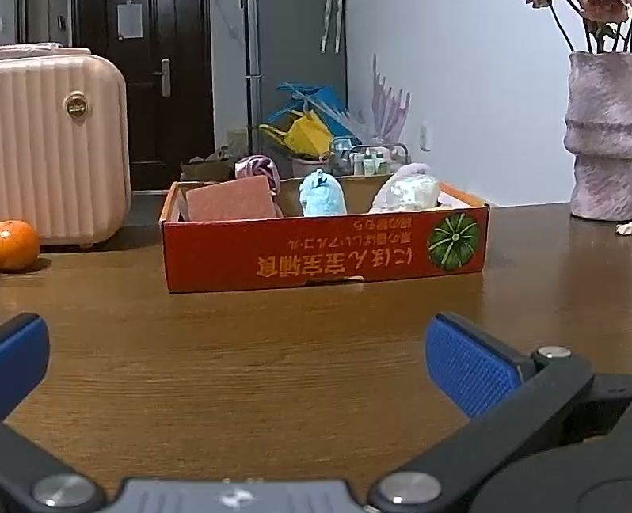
direct distance the surface at (408, 333)–the surface at (610, 416) ... 39 centimeters
the surface at (271, 366) distance from viewpoint ... 42 centimeters
the surface at (68, 281) distance from the surface at (256, 146) ... 289 centimeters
the surface at (177, 124) ↔ the surface at (491, 279) distance ... 463 centimeters
the surface at (610, 416) depth value ... 9 centimeters
